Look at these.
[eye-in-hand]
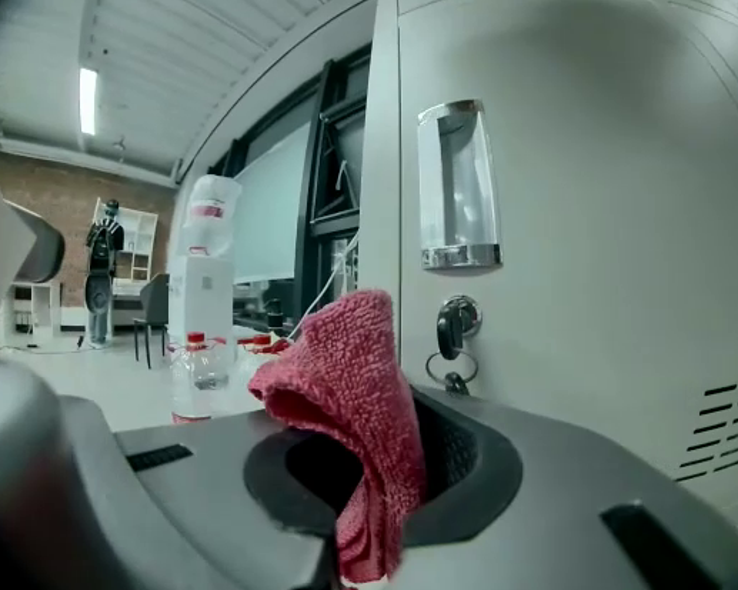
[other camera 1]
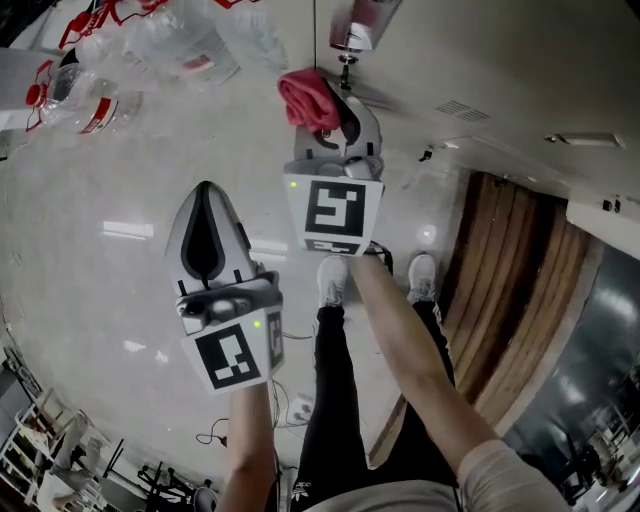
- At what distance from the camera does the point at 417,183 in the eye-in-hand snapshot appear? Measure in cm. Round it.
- 12 centimeters
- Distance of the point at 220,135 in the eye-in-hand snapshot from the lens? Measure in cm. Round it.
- 202 centimeters
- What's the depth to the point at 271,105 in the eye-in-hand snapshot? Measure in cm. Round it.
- 166 centimeters
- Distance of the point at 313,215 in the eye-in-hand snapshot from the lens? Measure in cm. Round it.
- 119 centimeters
